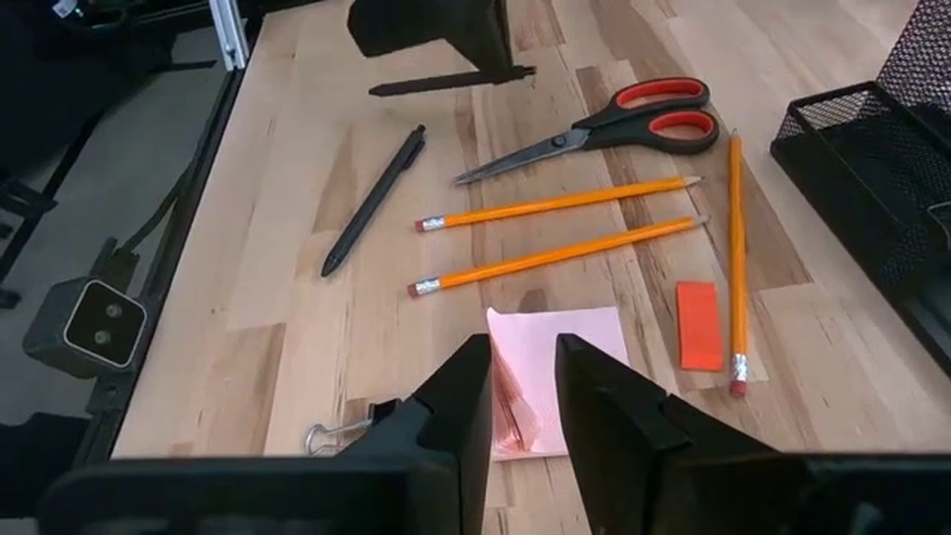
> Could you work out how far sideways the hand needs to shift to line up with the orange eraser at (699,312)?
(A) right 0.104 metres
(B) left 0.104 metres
A
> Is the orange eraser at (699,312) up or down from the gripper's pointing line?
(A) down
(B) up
A
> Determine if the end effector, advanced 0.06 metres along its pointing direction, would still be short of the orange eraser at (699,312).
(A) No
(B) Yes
B
